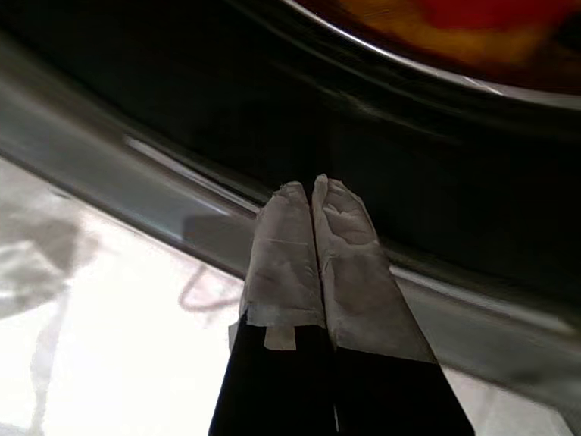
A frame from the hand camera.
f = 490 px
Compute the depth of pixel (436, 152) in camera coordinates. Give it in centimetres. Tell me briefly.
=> About 24.0 cm.
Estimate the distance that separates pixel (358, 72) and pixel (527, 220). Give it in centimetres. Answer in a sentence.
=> It comes to 10.7 cm.
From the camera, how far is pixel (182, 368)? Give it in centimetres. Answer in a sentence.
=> It's about 55.9 cm away.
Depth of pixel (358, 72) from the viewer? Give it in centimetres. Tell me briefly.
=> Estimated at 24.8 cm.
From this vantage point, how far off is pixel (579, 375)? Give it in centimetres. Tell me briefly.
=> 24.4 cm, roughly.
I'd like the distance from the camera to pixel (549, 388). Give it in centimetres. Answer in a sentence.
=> Pixel (549, 388) sits about 25.1 cm away.
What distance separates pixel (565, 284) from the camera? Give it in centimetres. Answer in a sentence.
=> That's 21.4 cm.
